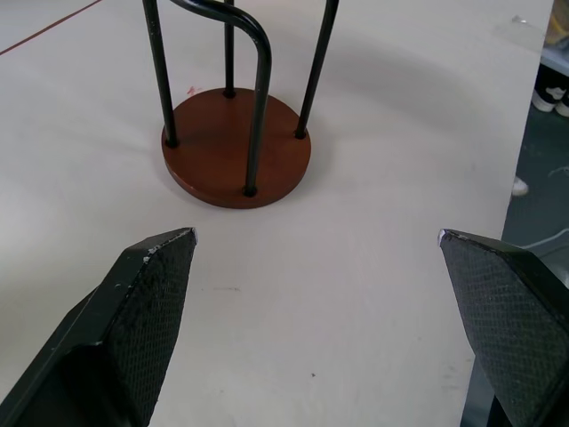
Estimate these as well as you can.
Operator: I'd like to know the distance between pixel column 294, row 261 and pixel column 259, row 127. Answer in centimetres.
Robot: Around 8.3 cm.
Operator: Would pixel column 468, row 302 be more than 4 cm from the camera in this shot?
Robot: Yes.
Operator: Depth-wise, which is further back, pixel column 236, row 94 or pixel column 133, row 323?
Robot: Pixel column 236, row 94.
Operator: what depth is pixel column 156, row 381 at
Answer in centimetres.
Robot: Around 7.3 cm.
Operator: Which one is farther, camera-wise: pixel column 285, row 117 or pixel column 259, row 127?
Robot: Pixel column 285, row 117.
Operator: In three-dimensional space, how far apart are pixel column 236, row 94 and pixel column 133, row 323? Answer in centimetres.
Robot: Around 22.3 cm.
